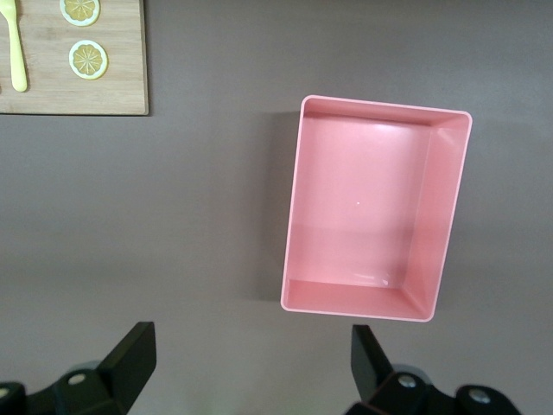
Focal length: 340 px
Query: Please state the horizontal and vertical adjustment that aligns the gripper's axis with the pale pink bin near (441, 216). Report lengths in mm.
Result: The move is 264 mm to the right and 7 mm up.
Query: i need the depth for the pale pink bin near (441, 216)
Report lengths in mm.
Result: The depth is 513 mm.
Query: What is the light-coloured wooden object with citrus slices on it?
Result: A wooden cutting board
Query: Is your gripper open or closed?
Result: Open
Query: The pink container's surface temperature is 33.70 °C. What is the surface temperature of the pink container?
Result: 33.70 °C
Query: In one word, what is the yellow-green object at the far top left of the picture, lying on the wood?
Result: Utensil
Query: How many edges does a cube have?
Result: A cube has twelve edges.
